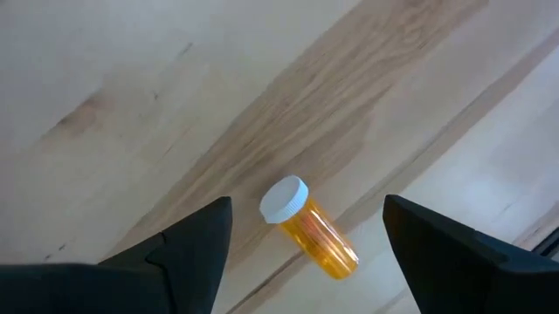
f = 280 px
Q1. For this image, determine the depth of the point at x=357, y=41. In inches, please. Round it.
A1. Approximately 6 in.

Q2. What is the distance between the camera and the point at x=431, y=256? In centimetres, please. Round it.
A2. Close to 8 cm.

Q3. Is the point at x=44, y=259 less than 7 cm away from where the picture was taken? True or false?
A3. False.

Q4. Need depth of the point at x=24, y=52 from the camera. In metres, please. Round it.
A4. Somewhere near 0.11 m.

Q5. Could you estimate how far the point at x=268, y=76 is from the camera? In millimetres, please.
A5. I'd estimate 141 mm.

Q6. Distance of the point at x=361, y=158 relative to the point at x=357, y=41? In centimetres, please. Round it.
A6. Just about 6 cm.

